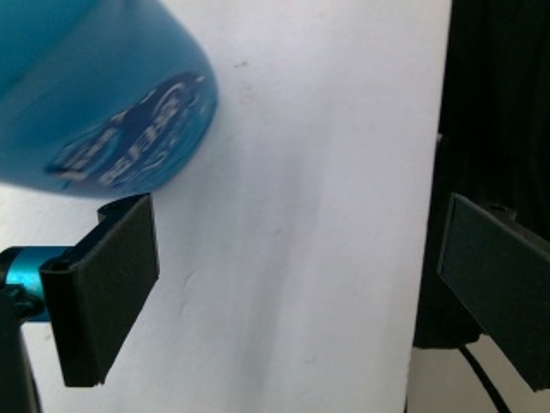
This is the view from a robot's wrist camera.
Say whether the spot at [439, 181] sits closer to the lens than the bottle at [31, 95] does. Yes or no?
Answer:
no
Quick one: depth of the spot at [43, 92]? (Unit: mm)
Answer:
81
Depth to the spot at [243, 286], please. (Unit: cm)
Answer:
22.4
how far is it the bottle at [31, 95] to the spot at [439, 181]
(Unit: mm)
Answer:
358
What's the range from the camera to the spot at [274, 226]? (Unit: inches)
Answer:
8.9
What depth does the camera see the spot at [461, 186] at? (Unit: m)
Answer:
0.366
